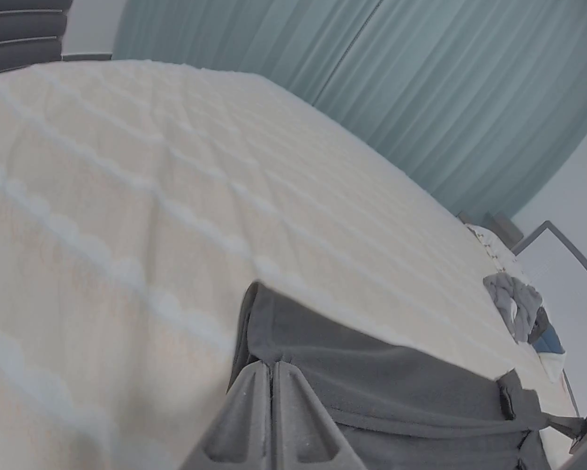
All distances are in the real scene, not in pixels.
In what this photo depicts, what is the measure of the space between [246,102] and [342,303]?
1.740ft

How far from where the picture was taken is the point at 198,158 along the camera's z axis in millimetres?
251

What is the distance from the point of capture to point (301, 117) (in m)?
0.78

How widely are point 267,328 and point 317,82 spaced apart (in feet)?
5.09

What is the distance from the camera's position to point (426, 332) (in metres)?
0.27

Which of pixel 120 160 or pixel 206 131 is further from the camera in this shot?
pixel 206 131

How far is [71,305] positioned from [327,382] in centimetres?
15.7

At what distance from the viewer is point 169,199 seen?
18.5 centimetres

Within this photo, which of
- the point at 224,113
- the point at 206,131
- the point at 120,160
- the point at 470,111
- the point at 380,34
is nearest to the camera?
the point at 120,160

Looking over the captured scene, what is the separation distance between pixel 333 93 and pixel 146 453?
1.63 m

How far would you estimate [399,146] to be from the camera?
146.2cm

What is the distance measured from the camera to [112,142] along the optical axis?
190 millimetres

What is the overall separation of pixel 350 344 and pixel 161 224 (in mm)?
170

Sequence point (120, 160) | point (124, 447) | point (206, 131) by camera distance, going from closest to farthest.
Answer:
point (124, 447), point (120, 160), point (206, 131)

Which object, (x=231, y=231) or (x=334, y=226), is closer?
(x=231, y=231)

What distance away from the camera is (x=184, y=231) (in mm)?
173

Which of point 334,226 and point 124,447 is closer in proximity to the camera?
point 124,447

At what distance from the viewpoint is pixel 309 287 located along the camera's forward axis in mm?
211

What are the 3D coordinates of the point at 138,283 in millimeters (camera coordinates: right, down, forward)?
(-90, 28, 123)

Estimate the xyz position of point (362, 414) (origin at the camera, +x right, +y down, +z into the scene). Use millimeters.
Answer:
(49, 120, 139)

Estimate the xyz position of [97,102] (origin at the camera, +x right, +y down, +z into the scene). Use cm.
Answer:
(-23.3, -16.4, 21.8)

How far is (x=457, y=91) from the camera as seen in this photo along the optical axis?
47.53 inches

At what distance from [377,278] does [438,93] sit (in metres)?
1.53
